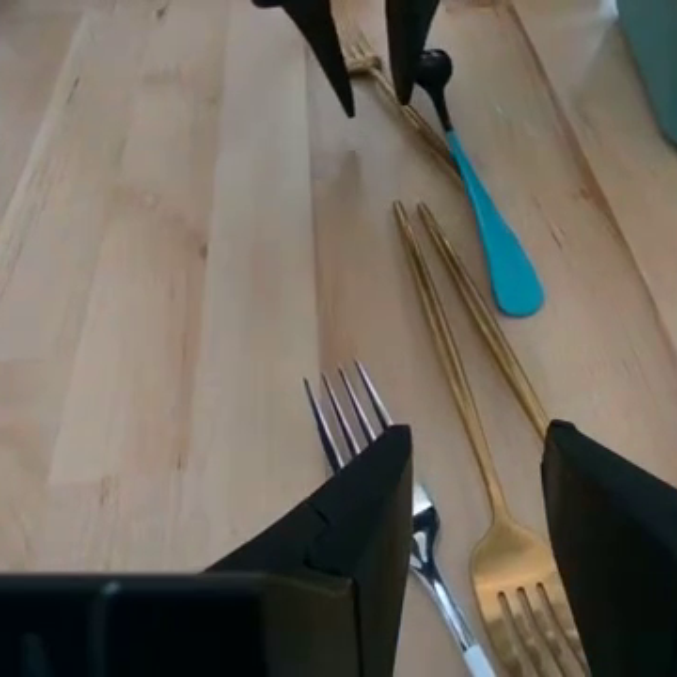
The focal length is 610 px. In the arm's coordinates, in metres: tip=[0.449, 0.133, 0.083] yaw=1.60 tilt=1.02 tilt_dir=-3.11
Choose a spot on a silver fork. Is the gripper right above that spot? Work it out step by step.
Silver fork: at (424, 566)
Where the gripper would land: (461, 595)
Offset right in the picture ≈ -0.011 m
Offset up in the picture ≈ 0.007 m
Picture right, in the arm's axes = (cos(yaw), sin(yaw)) = (cos(1.60), sin(1.60)) = (-0.029, 1.000)
Picture up, in the arm's axes = (-sin(yaw), cos(yaw)) = (-1.000, -0.029)
Move = offset right × picture right + offset up × picture up = -0.011 × (-0.029, 1.000) + 0.007 × (-1.000, -0.029) = (-0.007, -0.011) m
Target = tip + move = (0.449, 0.133) + (-0.007, -0.011) = (0.442, 0.122) m
Distance to move = √((-0.007)² + (-0.011)²) = 0.013 m
Lined up (within 0.02 m)? 0.013 < 0.02, so yes
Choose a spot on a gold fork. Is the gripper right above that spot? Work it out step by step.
Gold fork: at (516, 576)
Where the gripper would land: (461, 595)
Offset right in the picture ≈ 0.017 m
Offset up in the picture ≈ 0.005 m
Picture right, in the arm's axes = (cos(yaw), sin(yaw)) = (cos(1.60), sin(1.60)) = (-0.029, 1.000)
Picture up, in the arm's axes = (-sin(yaw), cos(yaw)) = (-1.000, -0.029)
Move = offset right × picture right + offset up × picture up = 0.017 × (-0.029, 1.000) + 0.005 × (-1.000, -0.029) = (-0.005, 0.017) m
Target = tip + move = (0.449, 0.133) + (-0.005, 0.017) = (0.444, 0.150) m
Distance to move = √((-0.005)² + 0.017²) = 0.018 m
Lined up (within 0.02 m)? 0.018 < 0.02, so yes
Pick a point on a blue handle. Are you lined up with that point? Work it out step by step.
Blue handle: at (512, 271)
Where the gripper would land: (461, 595)
Offset right in the picture ≈ 0.026 m
Offset up in the picture ≈ 0.128 m
Picture right, in the arm's axes = (cos(yaw), sin(yaw)) = (cos(1.60), sin(1.60)) = (-0.029, 1.000)
Picture up, in the arm's axes = (-sin(yaw), cos(yaw)) = (-1.000, -0.029)
Move = offset right × picture right + offset up × picture up = 0.026 × (-0.029, 1.000) + 0.128 × (-1.000, -0.029) = (-0.129, 0.022) m
Target = tip + move = (0.449, 0.133) + (-0.129, 0.022) = (0.320, 0.155) m
Distance to move = √((-0.129)² + 0.022²) = 0.131 m
Lined up (within 0.02 m)? 0.131 ≥ 0.02, so no
